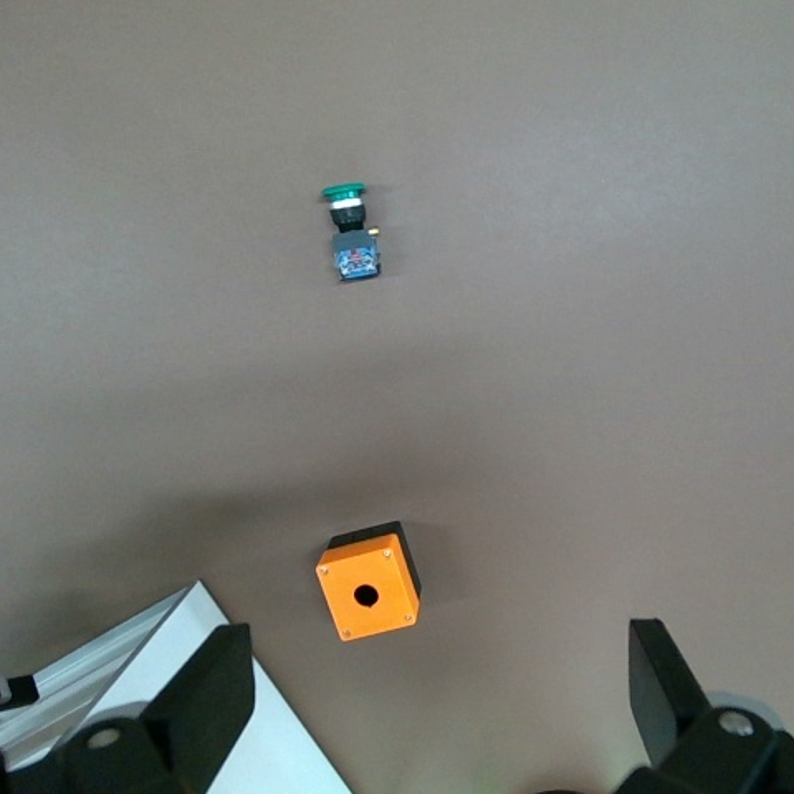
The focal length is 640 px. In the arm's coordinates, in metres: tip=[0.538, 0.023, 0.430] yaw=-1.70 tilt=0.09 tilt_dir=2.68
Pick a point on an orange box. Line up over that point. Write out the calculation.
Orange box: pixel (368, 578)
Going straight down, the gripper lands at: (480, 370)
Gap right in the image ≈ -0.101 m
Gap up in the image ≈ -0.176 m
Image right, in the arm's axes = (cos(yaw), sin(yaw)) = (cos(-1.70), sin(-1.70)) = (-0.129, -0.992)
Image up, in the arm's axes = (-sin(yaw), cos(yaw)) = (0.992, -0.129)
Move = gap right · image right + gap up · image up = -0.101 · (-0.129, -0.992) + (-0.176) · (0.992, -0.129) = (-0.162, 0.123) m
New position = tip + move = (0.538, 0.023) + (-0.162, 0.123) = (0.376, 0.146) m
Distance to move = √((-0.162)² + 0.123²) = 0.203 m
Lined up to begin with (within 0.02 m)? 0.203 ≥ 0.02, so no
